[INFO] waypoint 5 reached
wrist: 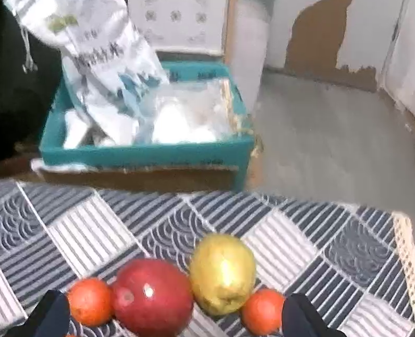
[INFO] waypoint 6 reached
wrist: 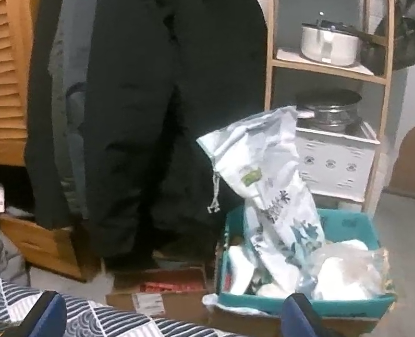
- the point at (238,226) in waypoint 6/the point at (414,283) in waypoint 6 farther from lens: the point at (414,283) in waypoint 6
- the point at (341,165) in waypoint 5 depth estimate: 1099 millimeters
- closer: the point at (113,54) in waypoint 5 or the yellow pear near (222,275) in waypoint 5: the yellow pear near (222,275) in waypoint 5
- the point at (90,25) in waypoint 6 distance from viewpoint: 539 millimeters
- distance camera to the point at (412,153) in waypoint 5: 1239 millimeters
